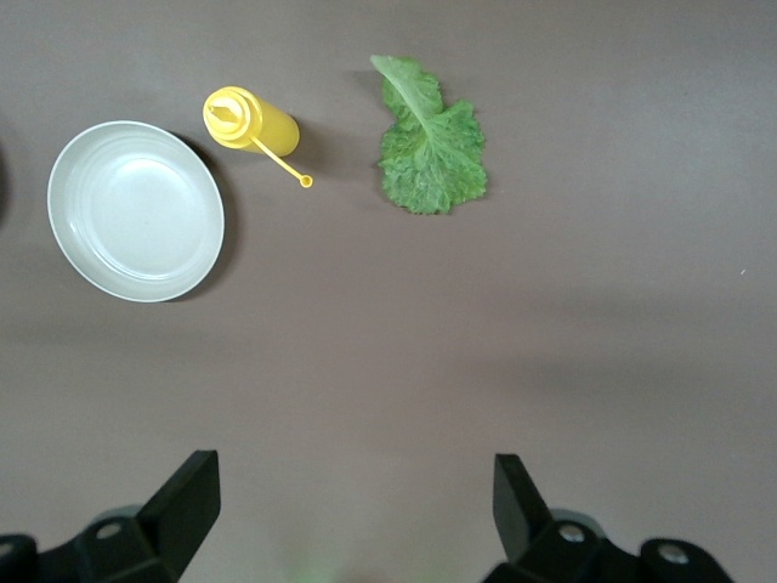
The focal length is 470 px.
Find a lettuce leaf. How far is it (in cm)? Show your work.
Position in the image: (430, 163)
Edge pixels: (425, 72), (435, 212)
Size in pixels = √((435 − 425)² + (212 − 72)²) = 140 px
True size ≈ 14.2 cm
Distance from the camera = focal length × true size ÷ size in pixels = 470 × 14.2 ÷ 140 = 47.7 cm
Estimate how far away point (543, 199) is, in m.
0.510
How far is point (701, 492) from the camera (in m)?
0.586
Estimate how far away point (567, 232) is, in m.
0.517
